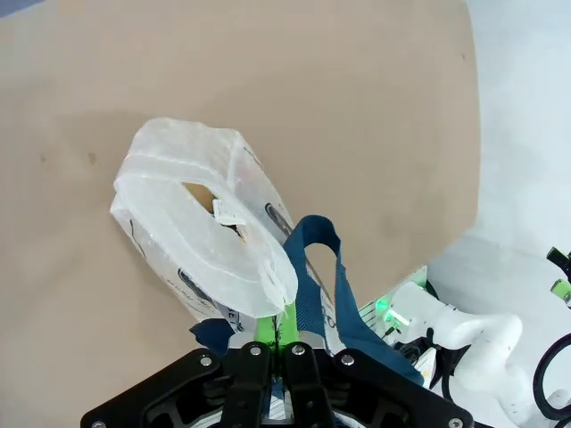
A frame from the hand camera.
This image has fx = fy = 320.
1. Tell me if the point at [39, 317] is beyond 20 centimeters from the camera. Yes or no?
Yes.
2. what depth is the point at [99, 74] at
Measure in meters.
0.274 meters.
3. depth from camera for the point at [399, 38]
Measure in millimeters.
466 millimeters.
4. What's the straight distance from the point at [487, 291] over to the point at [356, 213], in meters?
1.094 meters.
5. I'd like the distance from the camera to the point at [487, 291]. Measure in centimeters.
124.5 centimeters.
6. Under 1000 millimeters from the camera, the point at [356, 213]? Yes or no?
Yes.
